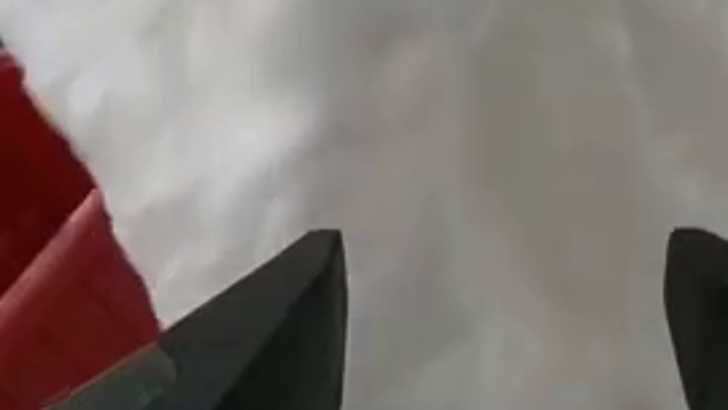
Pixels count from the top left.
Point (184, 387) to point (260, 325), how far, in centimetres? Answer: My estimate is 1.2 centimetres.
What's the camera depth reading for point (715, 408), in centimetres? Answer: 9.2 centimetres from the camera.
So is point (184, 387) further from the camera than 2.9 centimetres, would you say? (Y/N) Answer: Y
Depth of point (230, 338) from the viewer, in centimetres? Answer: Approximately 7.9 centimetres.
